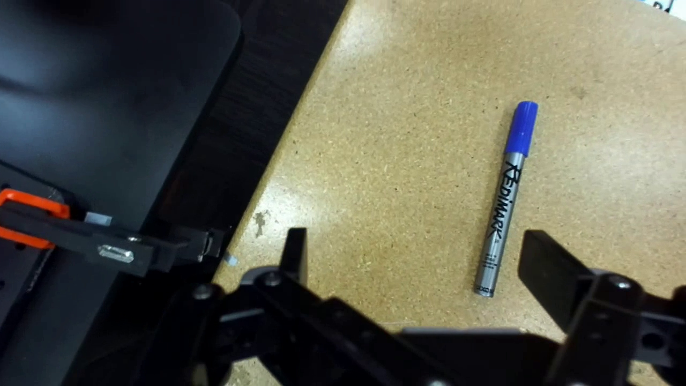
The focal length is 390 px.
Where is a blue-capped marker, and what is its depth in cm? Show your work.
Position in the image: (505, 200)
Opposite edges: (483, 296), (528, 101)
Span in the image = √((528 − 483)² + (296 − 101)²) = 200 px
Real span ≈ 16.6 cm
Distance = focal length × real span / span in the image = 390 × 16.6 / 200 = 32.4 cm
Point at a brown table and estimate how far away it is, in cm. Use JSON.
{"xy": [375, 145], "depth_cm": 33.5}
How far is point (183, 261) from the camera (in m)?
0.300
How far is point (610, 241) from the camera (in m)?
0.336
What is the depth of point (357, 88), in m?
0.340
